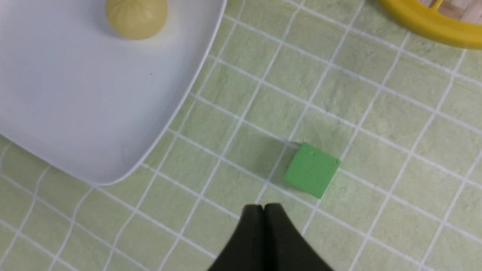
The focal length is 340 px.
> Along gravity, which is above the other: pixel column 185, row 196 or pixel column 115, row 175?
Pixel column 115, row 175.
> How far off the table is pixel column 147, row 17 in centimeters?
Around 3.7cm.
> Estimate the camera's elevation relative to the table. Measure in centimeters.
Around 31.6cm.
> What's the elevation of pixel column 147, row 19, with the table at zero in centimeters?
Around 3.6cm.
